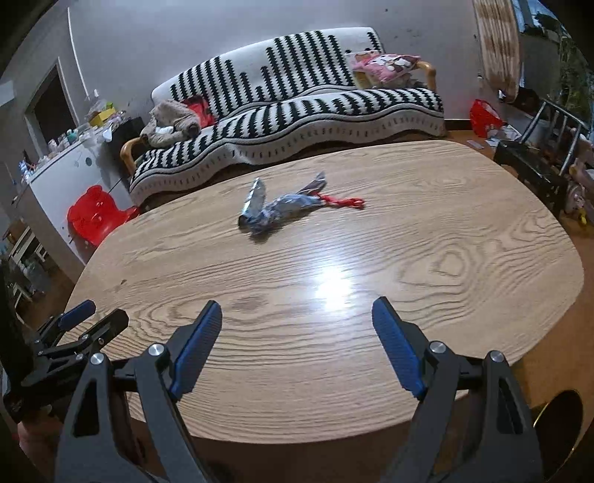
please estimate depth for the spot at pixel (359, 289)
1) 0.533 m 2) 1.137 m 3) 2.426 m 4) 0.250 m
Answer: 4) 0.250 m
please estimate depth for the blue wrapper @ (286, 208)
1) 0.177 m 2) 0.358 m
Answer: 2) 0.358 m
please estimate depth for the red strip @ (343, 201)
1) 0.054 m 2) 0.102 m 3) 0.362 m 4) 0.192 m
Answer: 3) 0.362 m
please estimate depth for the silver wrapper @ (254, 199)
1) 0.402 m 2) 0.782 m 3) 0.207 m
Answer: 1) 0.402 m
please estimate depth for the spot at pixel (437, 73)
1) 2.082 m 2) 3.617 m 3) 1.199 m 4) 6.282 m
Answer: 3) 1.199 m
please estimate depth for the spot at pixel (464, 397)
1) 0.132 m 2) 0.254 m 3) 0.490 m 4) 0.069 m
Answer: 1) 0.132 m
